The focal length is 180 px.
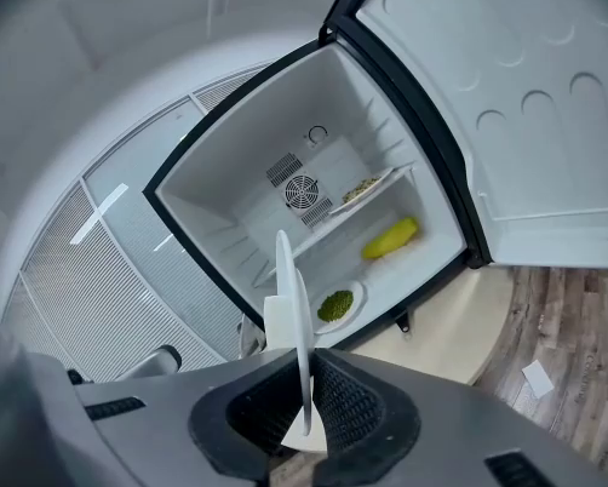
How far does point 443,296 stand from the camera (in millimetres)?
279

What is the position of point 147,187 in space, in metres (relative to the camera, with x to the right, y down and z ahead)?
(-0.266, -0.101, 0.255)

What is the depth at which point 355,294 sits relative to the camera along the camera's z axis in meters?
0.369

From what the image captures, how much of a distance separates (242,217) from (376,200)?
34.8cm

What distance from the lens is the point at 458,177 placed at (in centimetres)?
20.1

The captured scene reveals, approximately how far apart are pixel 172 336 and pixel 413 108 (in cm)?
162.2

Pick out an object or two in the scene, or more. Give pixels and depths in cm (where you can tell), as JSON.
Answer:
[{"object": "empty white plate", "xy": [297, 319]}, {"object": "open mini fridge", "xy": [320, 185], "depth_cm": 45.2}]

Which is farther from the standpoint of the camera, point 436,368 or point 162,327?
point 162,327

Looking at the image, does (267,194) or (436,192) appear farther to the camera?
(267,194)

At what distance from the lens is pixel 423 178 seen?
27.1 centimetres

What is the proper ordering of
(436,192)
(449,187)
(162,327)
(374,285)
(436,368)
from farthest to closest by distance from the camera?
(162,327)
(374,285)
(436,192)
(449,187)
(436,368)

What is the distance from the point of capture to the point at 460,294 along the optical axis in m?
0.252

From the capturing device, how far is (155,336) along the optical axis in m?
1.023

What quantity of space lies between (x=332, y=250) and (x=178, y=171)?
1.257 feet

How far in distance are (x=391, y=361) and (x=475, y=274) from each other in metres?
0.224

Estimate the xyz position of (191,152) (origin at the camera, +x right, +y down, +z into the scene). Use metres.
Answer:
(-0.171, -0.143, 0.245)

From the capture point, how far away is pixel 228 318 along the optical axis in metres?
1.174

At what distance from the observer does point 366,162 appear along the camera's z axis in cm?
42.0
